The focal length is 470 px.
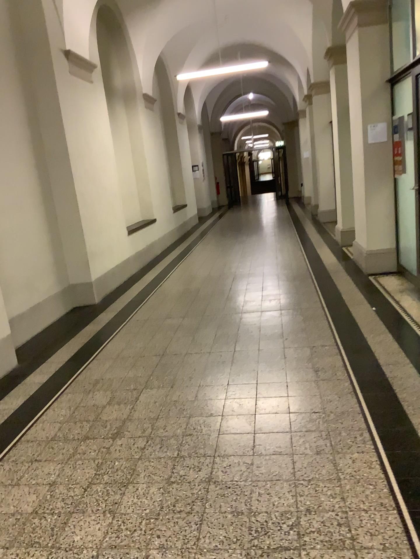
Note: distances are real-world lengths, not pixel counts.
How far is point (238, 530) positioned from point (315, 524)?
31cm

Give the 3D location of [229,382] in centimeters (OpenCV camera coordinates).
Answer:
(14, 76, 323)

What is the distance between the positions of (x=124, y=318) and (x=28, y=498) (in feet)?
9.00

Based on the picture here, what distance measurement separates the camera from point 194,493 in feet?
7.02

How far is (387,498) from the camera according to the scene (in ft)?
6.45

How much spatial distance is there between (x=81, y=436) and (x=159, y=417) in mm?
473

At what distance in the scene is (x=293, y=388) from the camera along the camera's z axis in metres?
3.03

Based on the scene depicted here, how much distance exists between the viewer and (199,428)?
8.81ft

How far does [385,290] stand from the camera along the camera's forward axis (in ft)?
15.8

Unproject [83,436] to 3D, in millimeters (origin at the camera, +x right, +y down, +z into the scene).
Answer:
(-738, 960, 2730)

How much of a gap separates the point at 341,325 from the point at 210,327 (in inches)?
46.8

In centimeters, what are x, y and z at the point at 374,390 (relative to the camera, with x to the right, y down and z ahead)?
(101, 72, 286)

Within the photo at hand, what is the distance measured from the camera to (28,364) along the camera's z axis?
3955 mm

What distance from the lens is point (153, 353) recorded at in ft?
12.8

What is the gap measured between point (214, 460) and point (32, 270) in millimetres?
3324

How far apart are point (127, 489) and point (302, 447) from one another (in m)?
0.89

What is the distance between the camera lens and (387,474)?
6.93 ft

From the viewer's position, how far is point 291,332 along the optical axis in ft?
13.3
